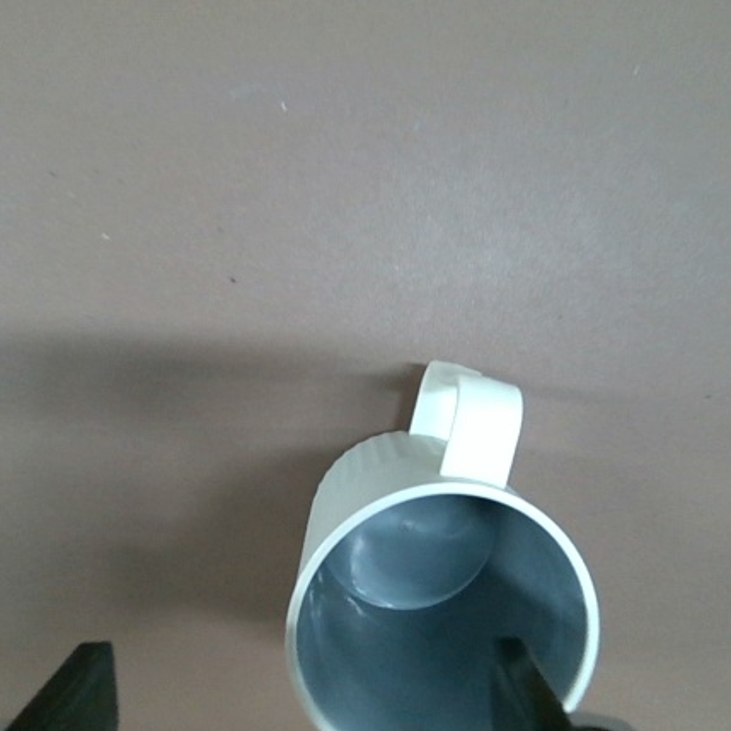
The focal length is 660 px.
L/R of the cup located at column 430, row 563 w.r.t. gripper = right
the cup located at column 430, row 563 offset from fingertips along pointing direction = 4in
